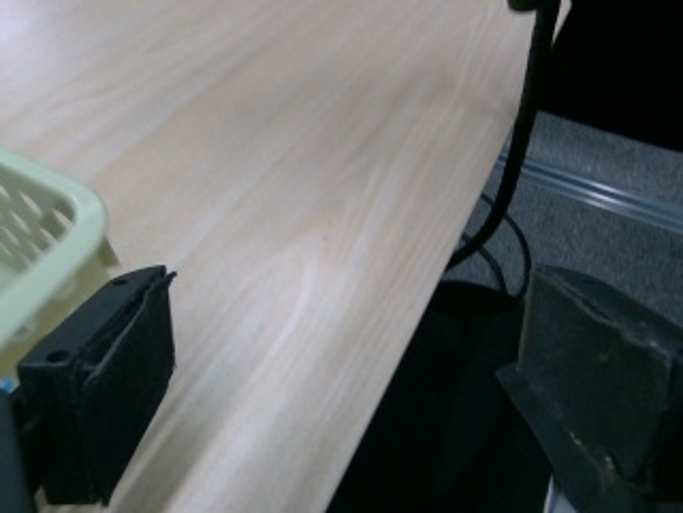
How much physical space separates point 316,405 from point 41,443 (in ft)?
0.424

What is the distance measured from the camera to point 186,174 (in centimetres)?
25.4

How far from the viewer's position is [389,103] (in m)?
0.309

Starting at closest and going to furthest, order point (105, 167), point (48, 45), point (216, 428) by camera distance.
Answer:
point (216, 428) → point (105, 167) → point (48, 45)

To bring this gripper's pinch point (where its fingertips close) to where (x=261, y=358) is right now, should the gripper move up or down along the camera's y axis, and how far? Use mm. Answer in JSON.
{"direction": "down", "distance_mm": 34}

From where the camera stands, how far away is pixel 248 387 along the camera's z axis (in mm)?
182

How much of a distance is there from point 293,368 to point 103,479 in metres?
0.125

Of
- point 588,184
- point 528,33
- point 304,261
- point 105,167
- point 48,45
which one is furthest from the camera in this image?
point 588,184

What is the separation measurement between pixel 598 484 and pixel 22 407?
3.33 inches

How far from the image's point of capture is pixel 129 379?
7.4 centimetres

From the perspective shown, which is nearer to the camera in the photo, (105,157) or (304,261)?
(304,261)

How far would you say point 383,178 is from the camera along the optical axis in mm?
264

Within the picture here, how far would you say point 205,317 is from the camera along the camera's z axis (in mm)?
200

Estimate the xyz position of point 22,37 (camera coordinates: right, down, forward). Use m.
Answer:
(-0.241, -0.165, 0.332)

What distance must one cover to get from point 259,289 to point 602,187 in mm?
1338

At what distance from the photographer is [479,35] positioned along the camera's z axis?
377 mm

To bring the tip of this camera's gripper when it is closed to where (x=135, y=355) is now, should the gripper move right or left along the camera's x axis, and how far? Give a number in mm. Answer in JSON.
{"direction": "left", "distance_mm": 37}

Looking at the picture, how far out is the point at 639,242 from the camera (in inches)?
46.85

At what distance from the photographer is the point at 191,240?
0.226 meters

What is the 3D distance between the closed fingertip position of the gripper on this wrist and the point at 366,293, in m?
0.102

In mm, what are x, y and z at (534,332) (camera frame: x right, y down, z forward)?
(37, 15, 92)

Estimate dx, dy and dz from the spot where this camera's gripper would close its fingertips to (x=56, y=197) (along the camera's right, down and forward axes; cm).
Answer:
(-8.5, -2.5, 1.5)

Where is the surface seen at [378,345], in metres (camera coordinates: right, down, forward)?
(0.015, 0.038, 0.199)

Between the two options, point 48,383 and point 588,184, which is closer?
point 48,383

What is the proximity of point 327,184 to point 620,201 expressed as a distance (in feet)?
4.147

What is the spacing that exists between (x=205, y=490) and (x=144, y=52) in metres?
0.304

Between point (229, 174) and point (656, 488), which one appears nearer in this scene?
point (656, 488)
